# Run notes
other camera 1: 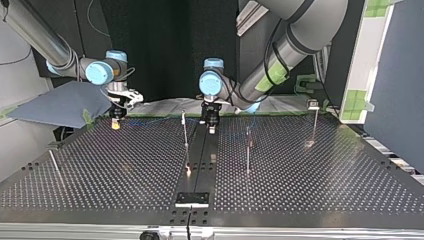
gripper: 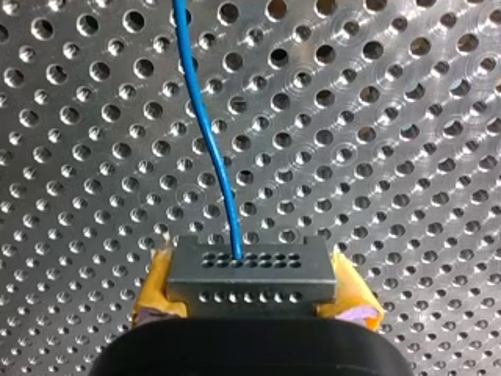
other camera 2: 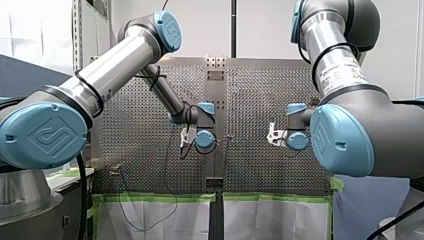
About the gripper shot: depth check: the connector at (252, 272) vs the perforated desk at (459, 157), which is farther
I'd go with the perforated desk.
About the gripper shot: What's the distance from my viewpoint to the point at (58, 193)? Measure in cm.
Around 25.2 cm.
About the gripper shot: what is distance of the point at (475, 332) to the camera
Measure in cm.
I'd estimate 30.7 cm.
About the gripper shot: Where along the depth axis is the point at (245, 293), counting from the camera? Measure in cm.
Looks like 11.4 cm.
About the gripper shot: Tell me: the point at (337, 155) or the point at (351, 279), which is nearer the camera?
That's the point at (351, 279).
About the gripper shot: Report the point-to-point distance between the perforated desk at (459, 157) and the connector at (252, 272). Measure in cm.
It's about 16.2 cm.
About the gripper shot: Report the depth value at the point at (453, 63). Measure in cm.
21.0 cm.
